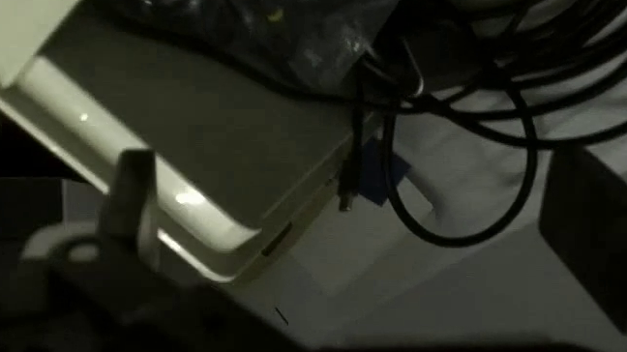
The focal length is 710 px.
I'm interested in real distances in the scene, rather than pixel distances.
I'd like to know the distance between the spot at (104, 57) and the spot at (202, 51).
approximately 4.9 centimetres
does the spot at (104, 57) exceed 40 centimetres in distance from the camera
(yes/no)
no
How far does the spot at (387, 10) sit from the spot at (369, 329)?
approximately 28.1 centimetres
60 centimetres — is the spot at (281, 126) closer than that to the camera? (yes/no)
yes
I want to know how far the spot at (369, 329) is from the camera.
approximately 53.2 centimetres
